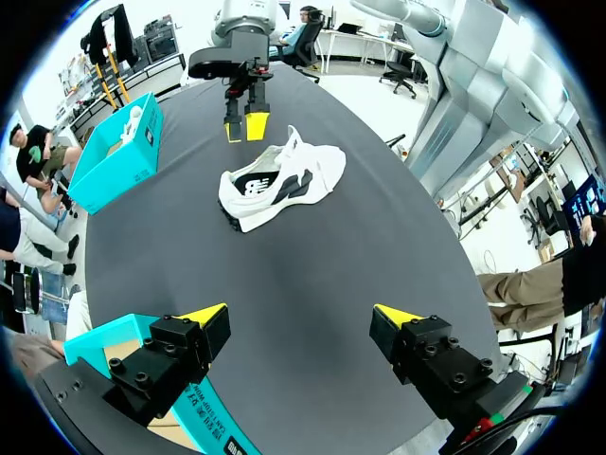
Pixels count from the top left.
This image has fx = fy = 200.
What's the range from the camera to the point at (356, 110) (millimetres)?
The distance between the lens and the point at (356, 110) is 1837 millimetres.
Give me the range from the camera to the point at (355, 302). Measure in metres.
The distance between the lens and the point at (355, 302) is 0.344 metres.
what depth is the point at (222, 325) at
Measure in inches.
The estimated depth of the point at (222, 325) from the camera is 3.6 inches.
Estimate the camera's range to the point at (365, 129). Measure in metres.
The point at (365, 129) sits 0.553 metres from the camera.
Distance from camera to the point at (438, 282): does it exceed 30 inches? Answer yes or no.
No
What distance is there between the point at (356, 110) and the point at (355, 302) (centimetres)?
A string stretched from the point at (356, 110) to the point at (355, 302) would measure 214.8 centimetres.
